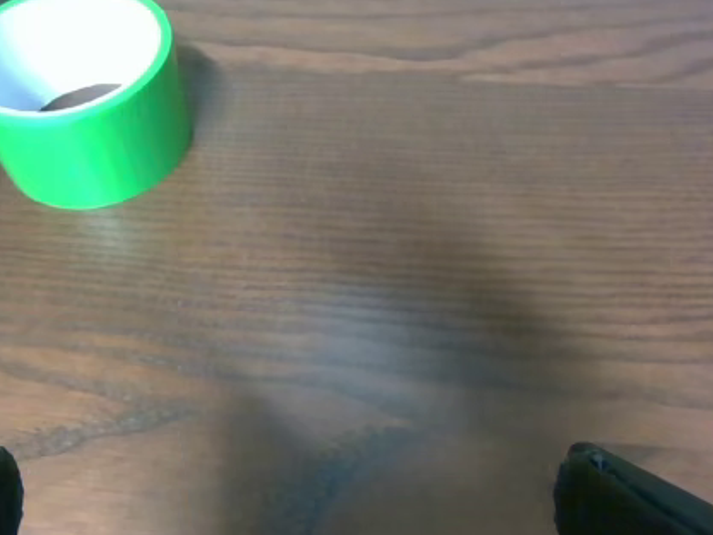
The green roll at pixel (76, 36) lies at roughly 257 millimeters from the camera.
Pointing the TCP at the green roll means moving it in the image up.
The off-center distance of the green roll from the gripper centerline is 98 millimeters to the left.
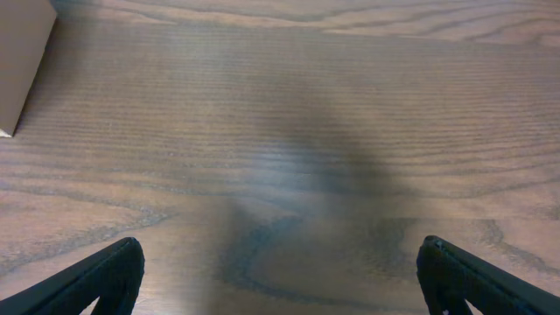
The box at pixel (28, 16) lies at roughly 222 millimeters from the camera.
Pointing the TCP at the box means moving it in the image up.
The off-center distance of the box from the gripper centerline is 197 millimeters to the left.
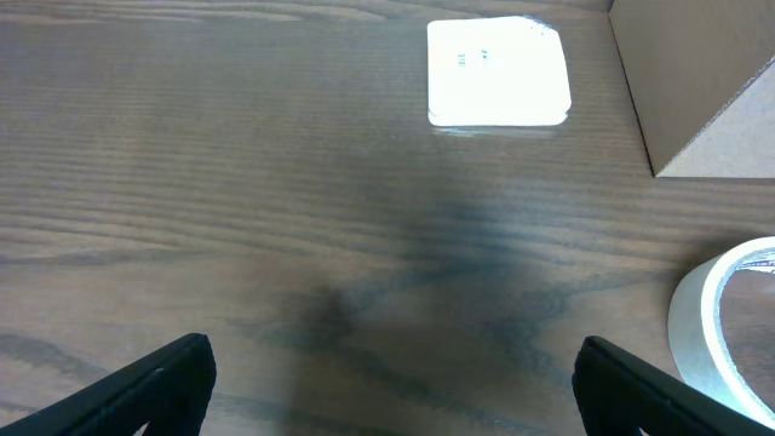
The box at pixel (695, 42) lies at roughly 184 millimeters from the camera.
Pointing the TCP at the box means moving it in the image up.
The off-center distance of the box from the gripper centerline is 145 millimeters to the right.
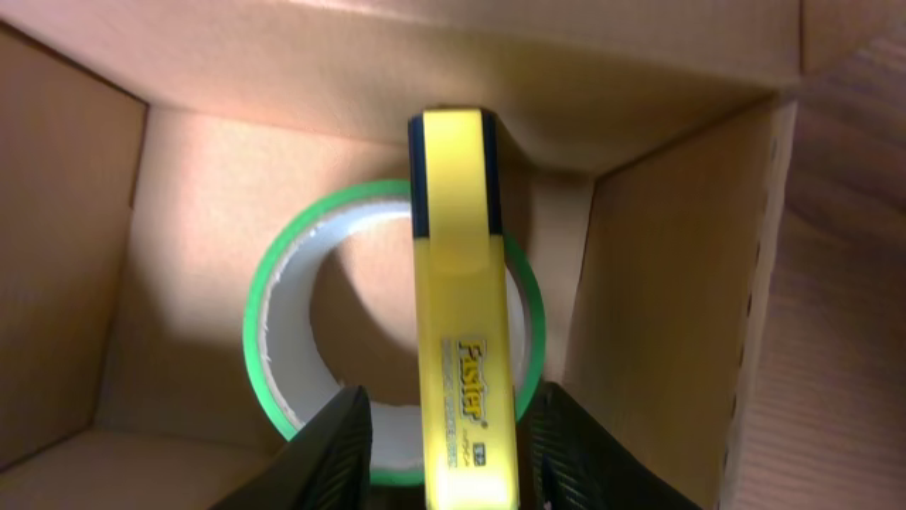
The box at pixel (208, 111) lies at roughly 178 millimeters from the camera.
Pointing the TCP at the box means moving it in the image up.
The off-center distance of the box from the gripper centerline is 94 millimeters to the left.
